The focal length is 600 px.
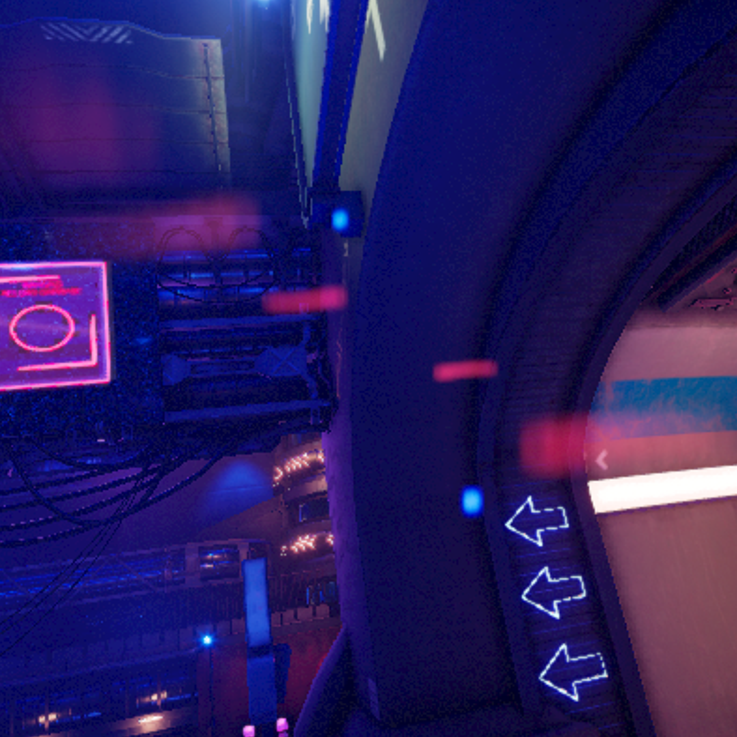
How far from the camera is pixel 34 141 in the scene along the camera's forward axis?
11703 millimetres

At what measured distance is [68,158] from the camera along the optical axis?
12.2m

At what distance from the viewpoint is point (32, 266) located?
12668 mm

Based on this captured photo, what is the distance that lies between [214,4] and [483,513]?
73688 mm

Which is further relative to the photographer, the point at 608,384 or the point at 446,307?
the point at 608,384

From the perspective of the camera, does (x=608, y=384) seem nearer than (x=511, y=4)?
No

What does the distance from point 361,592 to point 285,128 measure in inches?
493

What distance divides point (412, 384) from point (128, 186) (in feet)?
24.6

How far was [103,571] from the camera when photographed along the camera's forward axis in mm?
31964

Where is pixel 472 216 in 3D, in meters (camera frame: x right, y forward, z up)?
(1.64, 9.21, 2.40)

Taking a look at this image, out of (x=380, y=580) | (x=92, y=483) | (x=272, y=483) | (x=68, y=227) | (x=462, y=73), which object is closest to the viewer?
(x=462, y=73)

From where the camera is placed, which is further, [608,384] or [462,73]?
[608,384]

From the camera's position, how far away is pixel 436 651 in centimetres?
1159

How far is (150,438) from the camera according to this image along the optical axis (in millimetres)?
13363

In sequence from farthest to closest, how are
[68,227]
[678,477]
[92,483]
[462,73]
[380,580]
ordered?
[92,483] > [678,477] > [68,227] > [380,580] > [462,73]

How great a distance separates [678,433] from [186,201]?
42.0 feet

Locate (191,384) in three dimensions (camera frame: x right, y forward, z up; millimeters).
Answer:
(-4012, 13923, -335)

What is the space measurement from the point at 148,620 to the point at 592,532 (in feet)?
87.9

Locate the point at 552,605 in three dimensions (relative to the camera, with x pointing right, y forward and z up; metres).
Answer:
(3.75, 12.18, -4.76)

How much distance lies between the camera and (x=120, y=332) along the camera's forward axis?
1291 cm

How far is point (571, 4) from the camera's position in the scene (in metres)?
5.76

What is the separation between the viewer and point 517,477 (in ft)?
42.6

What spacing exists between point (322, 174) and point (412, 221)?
1.54 meters
